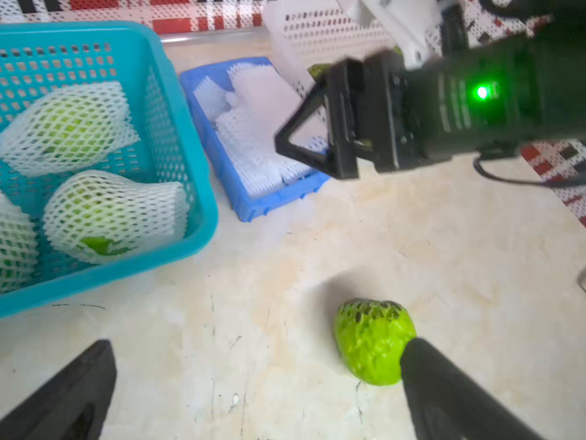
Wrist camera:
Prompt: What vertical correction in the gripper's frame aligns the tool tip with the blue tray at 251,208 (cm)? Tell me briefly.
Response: Go 6.7 cm down.

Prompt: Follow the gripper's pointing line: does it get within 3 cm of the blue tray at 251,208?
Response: No.

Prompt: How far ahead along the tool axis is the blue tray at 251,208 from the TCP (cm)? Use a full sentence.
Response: To be level with the blue tray at 251,208, the gripper must still advance 20.0 cm.

